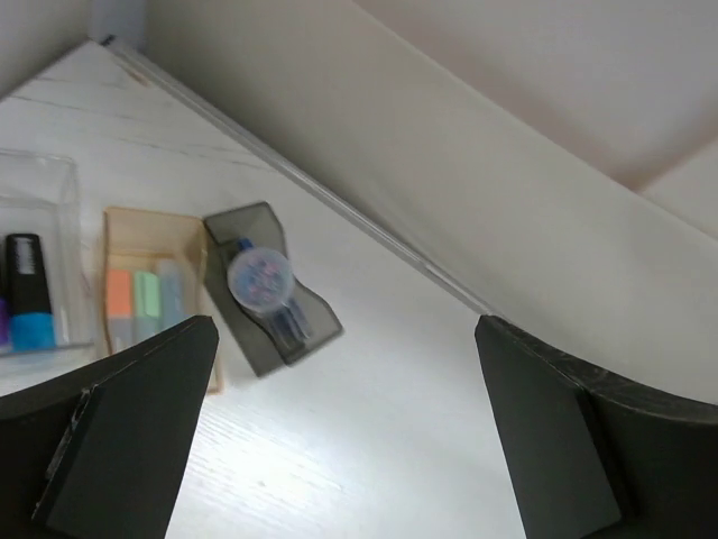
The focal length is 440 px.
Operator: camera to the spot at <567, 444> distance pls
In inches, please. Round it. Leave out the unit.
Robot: 3
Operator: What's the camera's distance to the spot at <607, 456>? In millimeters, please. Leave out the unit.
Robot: 72
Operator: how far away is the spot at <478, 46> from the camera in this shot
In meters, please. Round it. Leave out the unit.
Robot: 0.47
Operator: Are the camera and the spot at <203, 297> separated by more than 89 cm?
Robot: Nope.
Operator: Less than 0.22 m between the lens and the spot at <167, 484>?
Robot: Yep.
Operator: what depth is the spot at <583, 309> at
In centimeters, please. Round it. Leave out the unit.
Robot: 73
